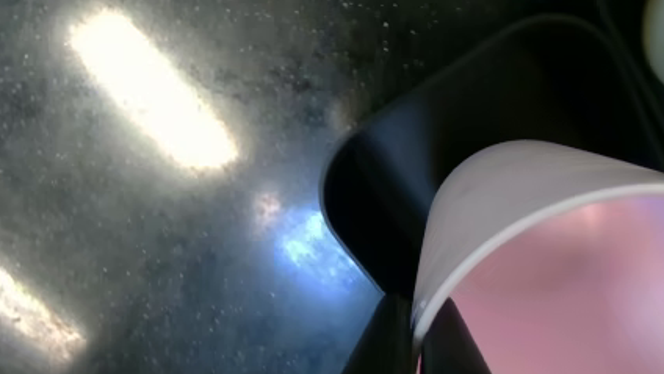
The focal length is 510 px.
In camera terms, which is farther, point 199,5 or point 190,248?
point 190,248

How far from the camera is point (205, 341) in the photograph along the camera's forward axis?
0.659ft

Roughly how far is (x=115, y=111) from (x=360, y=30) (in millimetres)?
85

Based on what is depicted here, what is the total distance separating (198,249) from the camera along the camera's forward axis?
0.188 meters

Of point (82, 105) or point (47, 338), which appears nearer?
point (82, 105)

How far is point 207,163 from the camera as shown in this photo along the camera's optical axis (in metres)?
0.179

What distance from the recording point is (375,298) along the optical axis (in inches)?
7.71

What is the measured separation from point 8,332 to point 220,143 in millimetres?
106

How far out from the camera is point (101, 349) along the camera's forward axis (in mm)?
202

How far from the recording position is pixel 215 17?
0.164 metres

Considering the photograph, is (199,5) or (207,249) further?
(207,249)

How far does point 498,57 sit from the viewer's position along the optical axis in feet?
0.545

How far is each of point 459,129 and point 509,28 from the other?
0.037 metres

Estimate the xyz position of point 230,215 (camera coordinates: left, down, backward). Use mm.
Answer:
(35, 10, -184)

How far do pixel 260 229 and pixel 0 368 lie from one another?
0.364ft

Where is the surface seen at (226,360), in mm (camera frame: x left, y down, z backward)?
(40, 67, -204)

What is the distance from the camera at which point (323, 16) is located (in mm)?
163

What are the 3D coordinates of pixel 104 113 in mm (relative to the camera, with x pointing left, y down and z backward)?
(74, -24, -173)

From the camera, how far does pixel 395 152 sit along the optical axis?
6.97 inches

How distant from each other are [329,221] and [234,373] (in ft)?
0.243

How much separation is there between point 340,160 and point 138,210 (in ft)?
0.236
